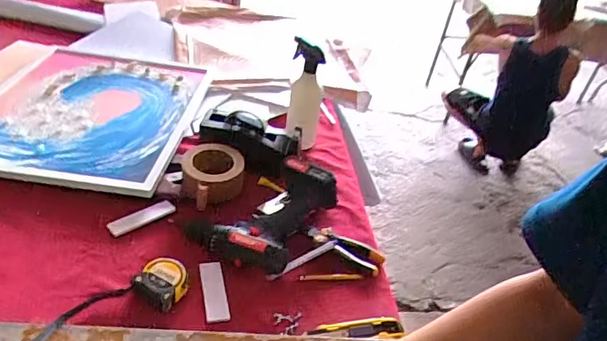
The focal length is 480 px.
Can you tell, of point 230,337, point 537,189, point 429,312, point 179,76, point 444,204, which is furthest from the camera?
point 537,189

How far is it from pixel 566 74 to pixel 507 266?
1168mm

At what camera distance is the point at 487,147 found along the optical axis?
2.609 metres

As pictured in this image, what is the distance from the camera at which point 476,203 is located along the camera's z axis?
2.354m

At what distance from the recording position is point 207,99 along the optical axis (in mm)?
1172

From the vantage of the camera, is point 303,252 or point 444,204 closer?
point 303,252

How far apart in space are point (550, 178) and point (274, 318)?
2403 mm

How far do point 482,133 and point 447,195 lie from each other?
43.9 cm

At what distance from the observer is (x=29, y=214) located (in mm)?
771

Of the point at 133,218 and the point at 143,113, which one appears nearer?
the point at 133,218

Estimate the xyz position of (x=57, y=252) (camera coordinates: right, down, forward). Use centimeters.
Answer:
(-37.5, 12.6, 73.4)

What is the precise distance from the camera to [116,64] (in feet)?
3.869

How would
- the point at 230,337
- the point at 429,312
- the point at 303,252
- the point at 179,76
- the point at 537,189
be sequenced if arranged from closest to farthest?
the point at 230,337
the point at 303,252
the point at 179,76
the point at 429,312
the point at 537,189

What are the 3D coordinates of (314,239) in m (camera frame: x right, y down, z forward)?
(0.018, 0.119, 0.825)

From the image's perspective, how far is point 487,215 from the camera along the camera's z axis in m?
2.270

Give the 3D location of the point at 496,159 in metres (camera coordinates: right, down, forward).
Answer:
(1.049, -0.058, 2.611)

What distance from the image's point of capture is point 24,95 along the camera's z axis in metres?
1.000

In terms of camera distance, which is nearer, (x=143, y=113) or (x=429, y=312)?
(x=143, y=113)

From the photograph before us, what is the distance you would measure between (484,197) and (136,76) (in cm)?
185.4

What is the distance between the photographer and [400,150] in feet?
8.597

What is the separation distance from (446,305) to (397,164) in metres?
0.910

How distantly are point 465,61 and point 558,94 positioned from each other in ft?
1.693

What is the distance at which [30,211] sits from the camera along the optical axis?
2.547 feet
